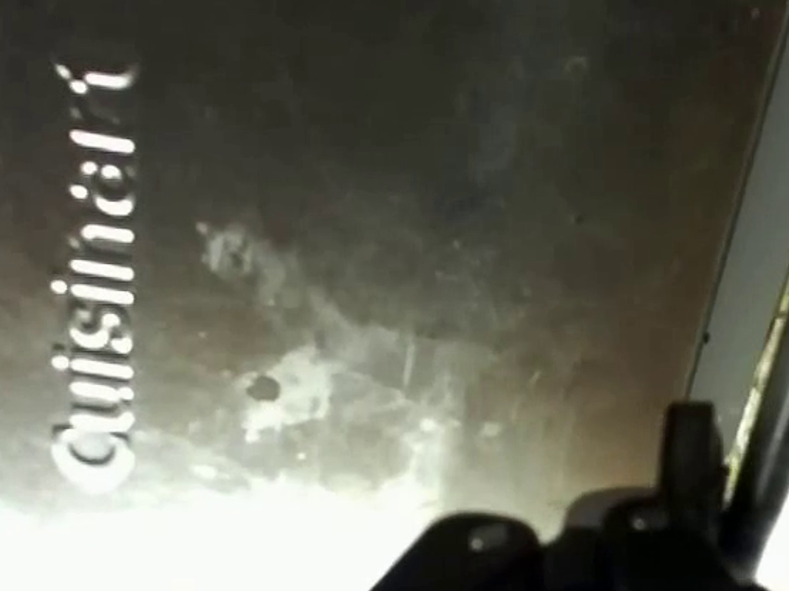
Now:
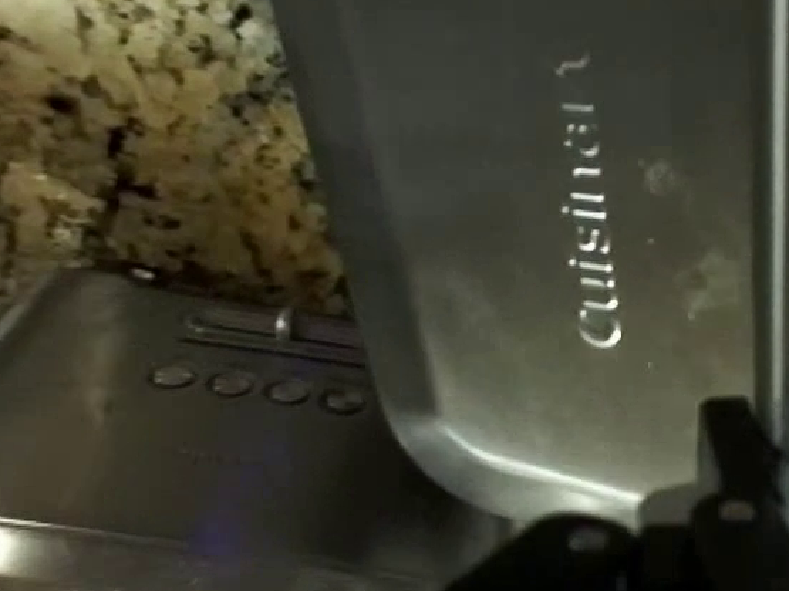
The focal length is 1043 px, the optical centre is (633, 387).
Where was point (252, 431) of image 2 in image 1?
out of view
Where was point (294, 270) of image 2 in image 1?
out of view
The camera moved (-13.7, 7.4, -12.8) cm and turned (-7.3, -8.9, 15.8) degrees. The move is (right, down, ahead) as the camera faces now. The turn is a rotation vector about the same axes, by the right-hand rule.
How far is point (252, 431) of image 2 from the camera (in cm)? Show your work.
Match in image 1: out of view, so can't triangulate
Depth: about 41.8 cm
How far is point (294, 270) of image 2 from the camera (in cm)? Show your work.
Match in image 1: out of view, so can't triangulate
Depth: about 51.3 cm
